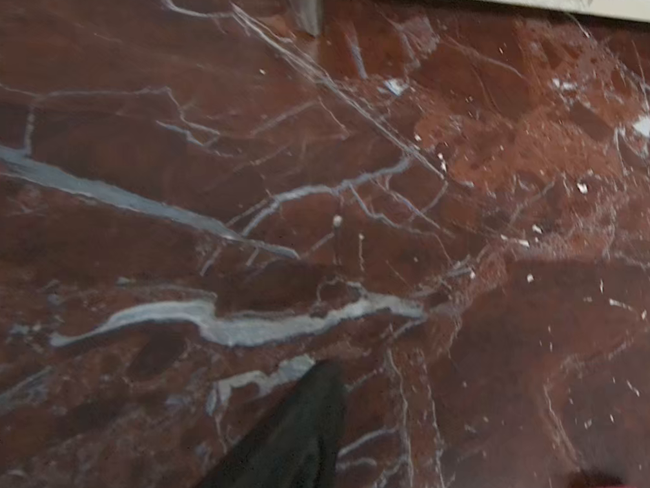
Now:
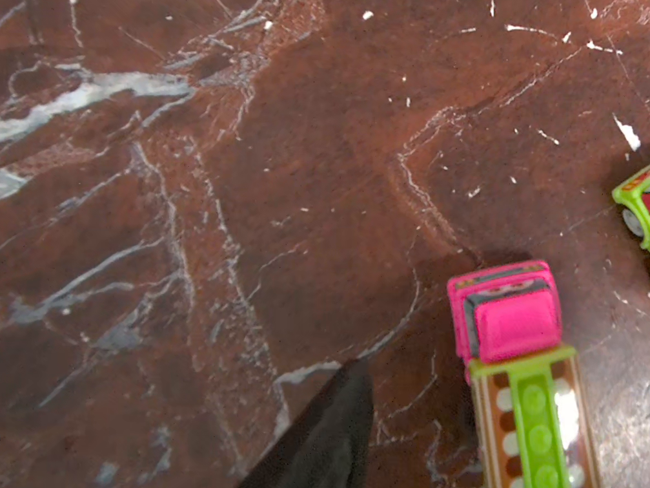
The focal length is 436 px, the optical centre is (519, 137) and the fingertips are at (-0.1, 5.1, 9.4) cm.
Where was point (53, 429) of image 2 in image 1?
out of view
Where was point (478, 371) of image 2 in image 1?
out of view
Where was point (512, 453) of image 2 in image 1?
out of view
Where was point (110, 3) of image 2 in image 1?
[383, 243]
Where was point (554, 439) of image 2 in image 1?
out of view
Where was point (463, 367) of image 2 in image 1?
out of view
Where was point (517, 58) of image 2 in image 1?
[615, 325]
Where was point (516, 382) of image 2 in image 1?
out of view
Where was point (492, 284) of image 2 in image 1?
out of view
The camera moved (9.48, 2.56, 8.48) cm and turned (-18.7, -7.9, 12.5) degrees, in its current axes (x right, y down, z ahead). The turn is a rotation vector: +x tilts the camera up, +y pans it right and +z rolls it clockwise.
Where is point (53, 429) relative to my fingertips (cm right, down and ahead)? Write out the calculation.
In image 1: out of view, so can't triangulate
Depth by eye: about 10.8 cm
Right of the camera: about -11.6 cm
Down from the camera: about 6.8 cm
From the fingertips = (right, down, depth) - fingertips = (-11.6, 6.8, 10.8) - (-0.1, 5.1, 9.4) = (-11.5, 1.7, 1.4) cm
Would the fingertips close on that exact spot? no
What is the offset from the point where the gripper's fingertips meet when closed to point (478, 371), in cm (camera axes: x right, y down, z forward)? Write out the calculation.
In image 1: out of view, so can't triangulate
Depth by eye: about 9.7 cm
Right of the camera: about -0.9 cm
Down from the camera: about 4.9 cm
From the fingertips = (right, down, depth) - fingertips = (-0.9, 4.9, 9.7) - (-0.1, 5.1, 9.4) = (-0.8, -0.2, 0.3) cm
Would the fingertips close on that exact spot? yes
